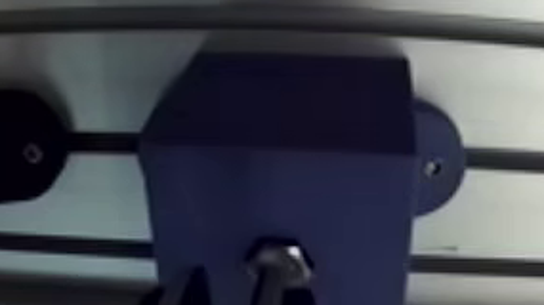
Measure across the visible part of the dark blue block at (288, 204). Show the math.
Actual span ≈ 7.3 cm
Opposite edges: (150, 202), (413, 207)
Span in the image = √((413 - 150)² + (207 - 202)²) = 263 px
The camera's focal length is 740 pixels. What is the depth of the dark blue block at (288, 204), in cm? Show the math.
Distance = focal length · actual span / span in the image = 740 · 7.3 / 263 = 20.5 cm
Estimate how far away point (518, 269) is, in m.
0.301
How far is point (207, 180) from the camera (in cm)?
19.5
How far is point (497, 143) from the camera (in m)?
0.265
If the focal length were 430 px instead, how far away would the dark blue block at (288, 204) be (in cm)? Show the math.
Distance = focal length · actual span / span in the image = 430 · 7.3 / 263 = 11.9 cm
